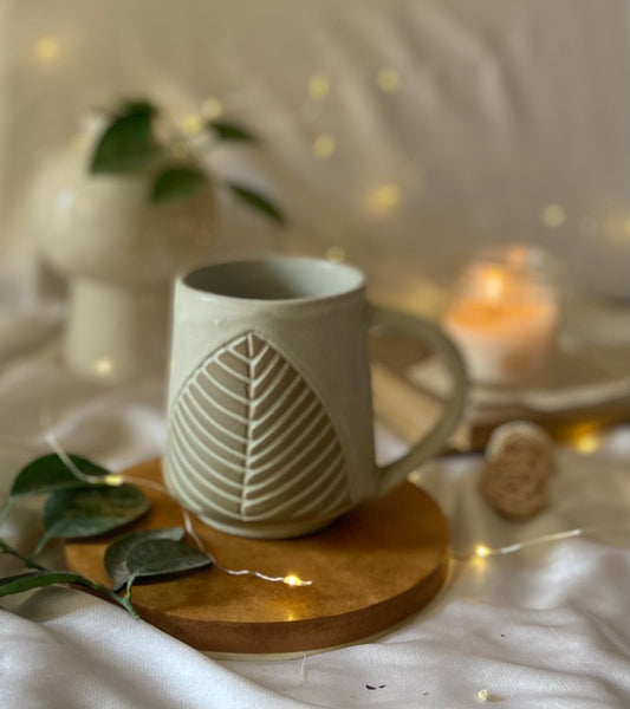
Prompt: Which sits further from the lens, the ceramic mug at (281, 396) or the white vase at (116, 261)?
Response: The white vase.

Prompt: Can you tell how far the wooden coaster at (285, 616) is from the camera?
Response: About 0.62 meters.

Prompt: Tell me how far into the scene the glass candle jar at (505, 314) sits, measured from the camera.
Response: About 0.94 meters.

